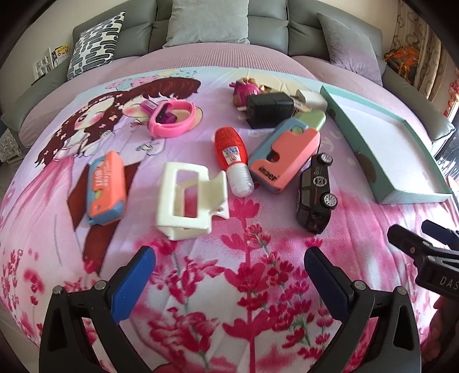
<question>Mirror the photo across its vertical centre line. From the pink puppy figurine, which way is the white clip-like block at column 177, row 227 now, right or left? Answer in JSON.</question>
<answer>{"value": "right"}</answer>
<question>Suppose a sound pulse were emitted from the camera. Which would it hit later, the white clip-like block at column 177, row 227 or the pink puppy figurine? Answer in JSON.</question>
<answer>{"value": "the pink puppy figurine"}</answer>
<question>Moving from the pink puppy figurine to the white clip-like block at column 177, row 227, does the horizontal pixel coordinate increase? Answer in JSON.</question>
<answer>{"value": "no"}</answer>
<question>In OpenGL-style texture coordinates with v = 0 at the bottom of the image, which has the smaller v, the pink puppy figurine or the white clip-like block at column 177, row 227? Answer in JSON.</question>
<answer>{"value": "the white clip-like block"}</answer>
